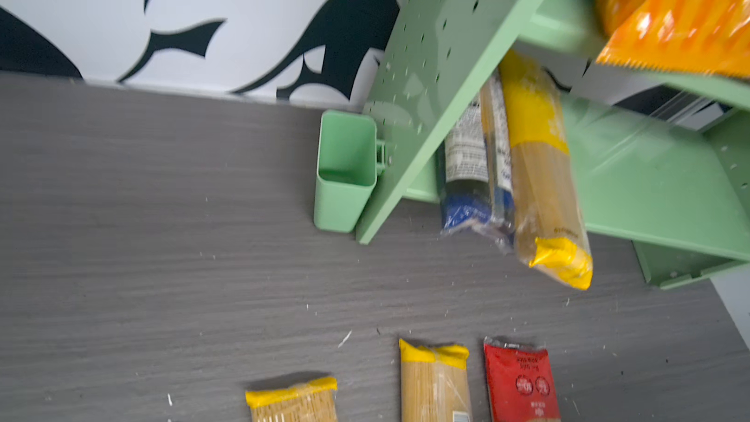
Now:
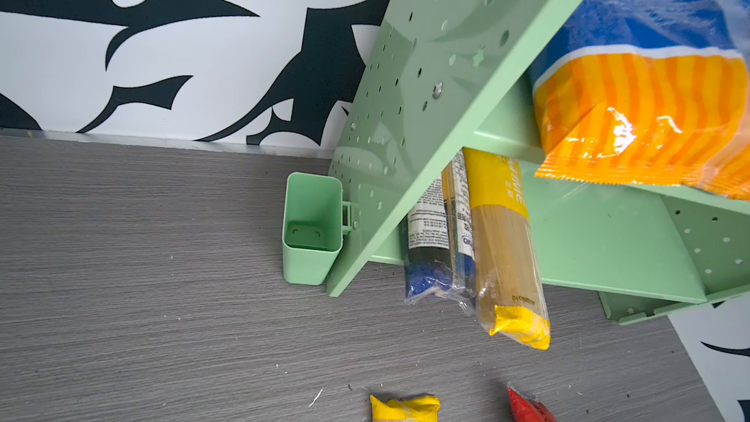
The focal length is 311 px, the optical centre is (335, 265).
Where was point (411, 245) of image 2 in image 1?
[448, 178]
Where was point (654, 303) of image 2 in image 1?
[701, 263]
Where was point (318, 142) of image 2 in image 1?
[347, 96]
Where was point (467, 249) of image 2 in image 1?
[507, 185]
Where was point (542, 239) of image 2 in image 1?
[583, 185]
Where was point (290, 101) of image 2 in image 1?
[321, 49]
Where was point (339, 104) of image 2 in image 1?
[371, 53]
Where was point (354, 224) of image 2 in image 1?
[389, 160]
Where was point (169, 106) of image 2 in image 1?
[203, 52]
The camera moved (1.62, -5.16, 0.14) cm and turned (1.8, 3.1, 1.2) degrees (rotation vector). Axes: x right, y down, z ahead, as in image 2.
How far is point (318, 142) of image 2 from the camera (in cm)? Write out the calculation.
Same point in image 1: (347, 96)
Lens distortion: small, but non-square pixels can throw off triangulation
Depth ≈ 52.7 cm
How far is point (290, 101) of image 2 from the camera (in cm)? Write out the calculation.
Same point in image 1: (321, 49)
Lens distortion: small, but non-square pixels can throw off triangulation
Depth ≈ 45.7 cm
